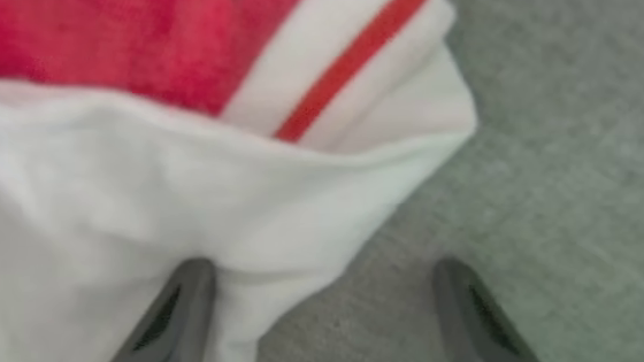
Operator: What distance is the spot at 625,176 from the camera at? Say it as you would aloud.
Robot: nine centimetres
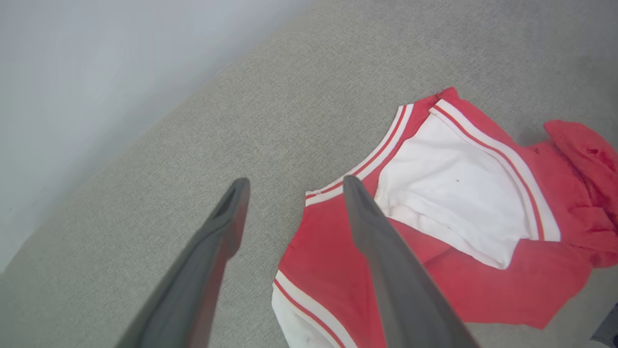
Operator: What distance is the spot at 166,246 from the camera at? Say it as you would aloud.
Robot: twenty-six centimetres
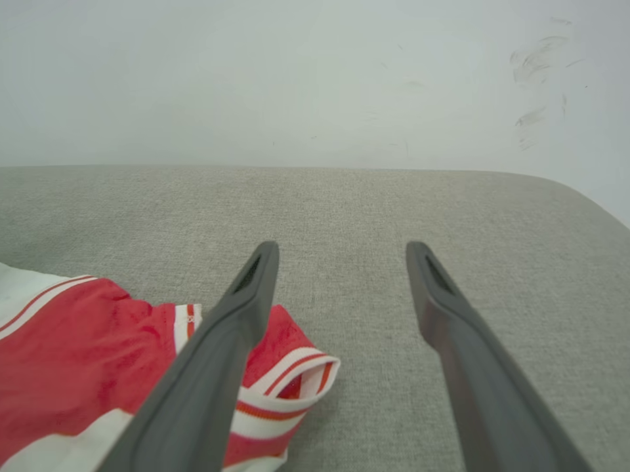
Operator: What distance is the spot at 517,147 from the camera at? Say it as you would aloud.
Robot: fifty-four centimetres
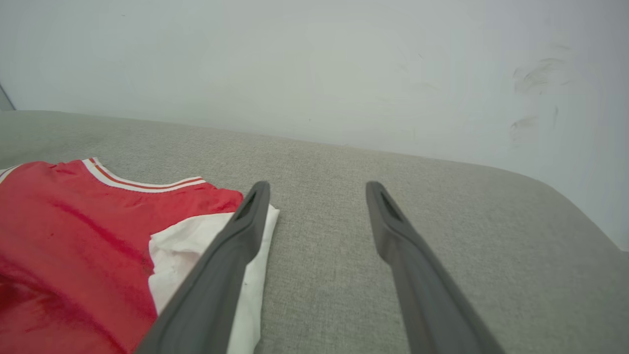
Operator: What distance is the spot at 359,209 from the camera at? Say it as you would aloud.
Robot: twenty-six centimetres
